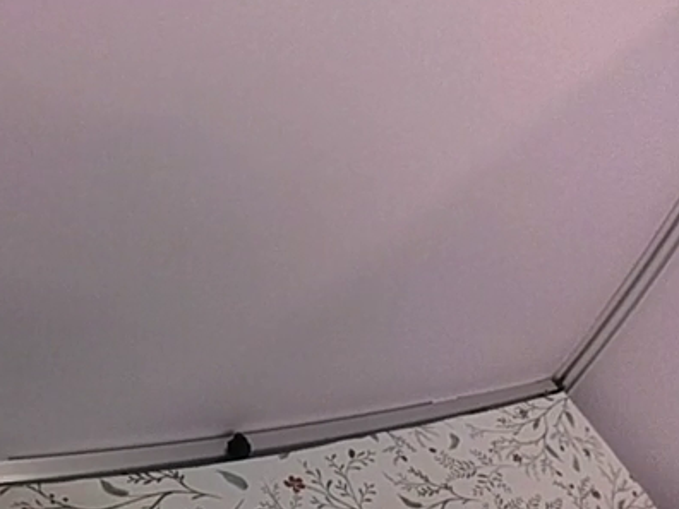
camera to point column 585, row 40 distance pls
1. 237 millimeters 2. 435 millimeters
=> 2
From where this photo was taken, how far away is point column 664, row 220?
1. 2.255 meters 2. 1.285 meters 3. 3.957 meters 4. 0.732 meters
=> 4
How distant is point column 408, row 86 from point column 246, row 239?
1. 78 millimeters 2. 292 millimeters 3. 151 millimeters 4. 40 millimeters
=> 3
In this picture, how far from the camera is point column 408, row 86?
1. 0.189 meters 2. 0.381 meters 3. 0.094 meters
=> 2
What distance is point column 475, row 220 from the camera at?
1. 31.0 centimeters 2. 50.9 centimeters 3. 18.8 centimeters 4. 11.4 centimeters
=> 2
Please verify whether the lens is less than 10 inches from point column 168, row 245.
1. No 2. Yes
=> 1
